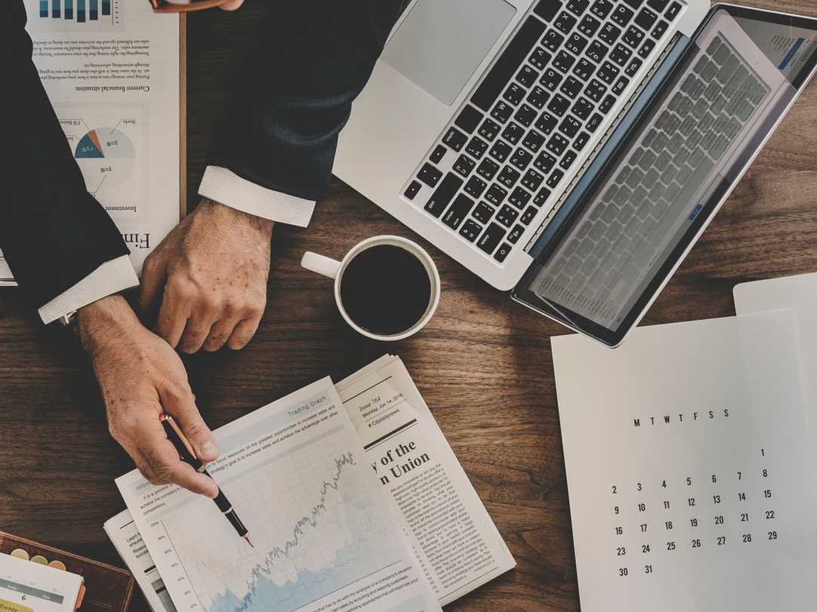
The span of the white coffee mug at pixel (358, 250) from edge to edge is 8.3 cm.
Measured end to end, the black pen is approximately 13.1 cm.
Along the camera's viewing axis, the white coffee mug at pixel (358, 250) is 80.8 cm out.
